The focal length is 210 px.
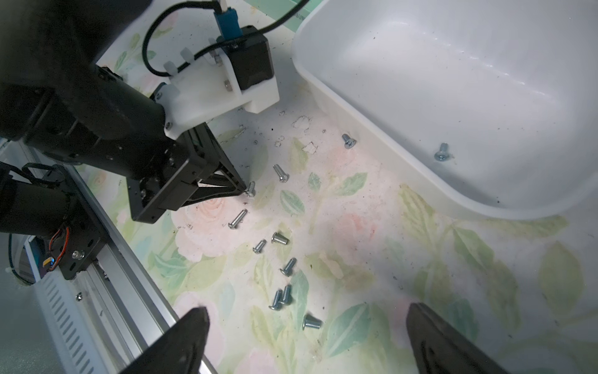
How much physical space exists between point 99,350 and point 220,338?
164 mm

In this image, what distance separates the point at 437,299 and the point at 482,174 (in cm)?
11.2

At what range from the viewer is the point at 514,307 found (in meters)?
0.161

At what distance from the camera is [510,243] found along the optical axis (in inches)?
6.81

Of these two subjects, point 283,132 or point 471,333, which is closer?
point 471,333

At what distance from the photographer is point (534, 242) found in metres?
0.169

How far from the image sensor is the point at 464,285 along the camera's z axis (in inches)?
6.83

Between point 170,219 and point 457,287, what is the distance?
1.037 ft

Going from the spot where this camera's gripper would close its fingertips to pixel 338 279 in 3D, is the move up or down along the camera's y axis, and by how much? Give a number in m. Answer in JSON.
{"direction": "down", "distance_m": 0.026}

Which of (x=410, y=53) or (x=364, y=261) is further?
(x=410, y=53)

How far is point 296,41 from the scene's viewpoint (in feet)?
0.667

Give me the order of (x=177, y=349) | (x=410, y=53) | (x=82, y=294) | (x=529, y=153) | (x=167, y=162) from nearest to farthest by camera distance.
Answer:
(x=177, y=349)
(x=167, y=162)
(x=529, y=153)
(x=410, y=53)
(x=82, y=294)

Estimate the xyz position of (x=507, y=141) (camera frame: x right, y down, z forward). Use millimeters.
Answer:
(190, -44, 193)

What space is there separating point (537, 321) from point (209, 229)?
0.305 metres

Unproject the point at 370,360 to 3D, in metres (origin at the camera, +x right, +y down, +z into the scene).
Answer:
(0.059, 0.131, 0.176)

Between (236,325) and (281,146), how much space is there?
7.40 inches

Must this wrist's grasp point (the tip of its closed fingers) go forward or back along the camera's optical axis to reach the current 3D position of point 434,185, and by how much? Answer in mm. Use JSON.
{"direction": "forward", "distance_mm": 45}

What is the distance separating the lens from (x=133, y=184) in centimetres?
16.7

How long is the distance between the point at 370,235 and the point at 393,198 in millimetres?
41

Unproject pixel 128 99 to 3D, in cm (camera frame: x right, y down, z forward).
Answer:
(-10.2, -5.2, 12.5)

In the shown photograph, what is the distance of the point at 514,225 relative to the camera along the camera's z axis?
0.577ft

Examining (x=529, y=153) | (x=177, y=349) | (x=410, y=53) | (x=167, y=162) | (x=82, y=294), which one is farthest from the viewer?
(x=82, y=294)

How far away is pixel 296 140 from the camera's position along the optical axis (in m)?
0.254

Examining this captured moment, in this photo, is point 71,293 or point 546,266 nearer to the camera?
point 546,266

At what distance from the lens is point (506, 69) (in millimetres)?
209

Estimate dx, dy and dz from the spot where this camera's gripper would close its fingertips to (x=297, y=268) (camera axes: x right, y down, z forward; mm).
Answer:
(-4, 21, 118)

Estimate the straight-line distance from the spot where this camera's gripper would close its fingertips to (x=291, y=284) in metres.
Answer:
0.120
